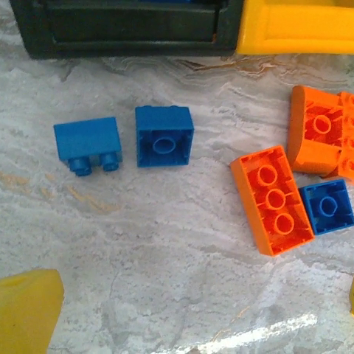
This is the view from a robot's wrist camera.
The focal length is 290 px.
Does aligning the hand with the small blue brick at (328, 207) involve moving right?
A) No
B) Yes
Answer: B
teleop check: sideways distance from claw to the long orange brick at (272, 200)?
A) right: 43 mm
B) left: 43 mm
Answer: A
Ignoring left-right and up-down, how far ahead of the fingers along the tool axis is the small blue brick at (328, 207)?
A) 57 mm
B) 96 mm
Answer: B
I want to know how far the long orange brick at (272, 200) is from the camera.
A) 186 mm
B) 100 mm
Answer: A
